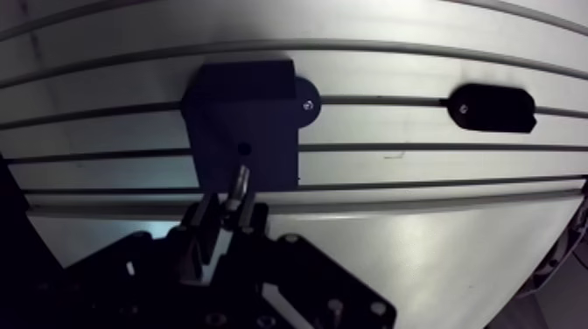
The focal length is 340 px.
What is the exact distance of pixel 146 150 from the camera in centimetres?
31.5

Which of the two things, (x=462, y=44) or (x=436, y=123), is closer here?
(x=462, y=44)

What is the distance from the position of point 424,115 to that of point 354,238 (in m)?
0.166

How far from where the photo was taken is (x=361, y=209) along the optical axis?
358mm

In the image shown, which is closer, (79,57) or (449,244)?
(79,57)

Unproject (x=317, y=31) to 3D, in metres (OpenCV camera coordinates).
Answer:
(0.020, -0.109, 0.241)

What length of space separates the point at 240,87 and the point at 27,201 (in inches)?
14.16

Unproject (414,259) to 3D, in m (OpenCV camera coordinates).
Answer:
(0.165, 0.114, 0.415)

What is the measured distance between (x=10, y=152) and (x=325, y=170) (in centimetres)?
37.3

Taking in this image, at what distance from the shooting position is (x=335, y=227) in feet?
1.211

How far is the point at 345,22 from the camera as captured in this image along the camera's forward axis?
0.775ft

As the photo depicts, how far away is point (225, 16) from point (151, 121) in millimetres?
120

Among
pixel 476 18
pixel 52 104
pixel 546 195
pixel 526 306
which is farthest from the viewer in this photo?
pixel 526 306

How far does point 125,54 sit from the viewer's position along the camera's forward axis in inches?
9.87

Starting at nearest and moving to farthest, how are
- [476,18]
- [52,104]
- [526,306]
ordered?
1. [476,18]
2. [52,104]
3. [526,306]

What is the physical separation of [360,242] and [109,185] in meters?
0.297

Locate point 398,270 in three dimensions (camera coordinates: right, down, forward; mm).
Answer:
(148, 133, 430)

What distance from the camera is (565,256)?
424mm

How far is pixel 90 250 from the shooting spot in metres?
0.391

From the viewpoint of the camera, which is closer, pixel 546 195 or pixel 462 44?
pixel 462 44

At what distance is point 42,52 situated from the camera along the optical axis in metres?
0.231

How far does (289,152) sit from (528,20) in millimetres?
251

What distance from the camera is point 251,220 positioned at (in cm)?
15.0
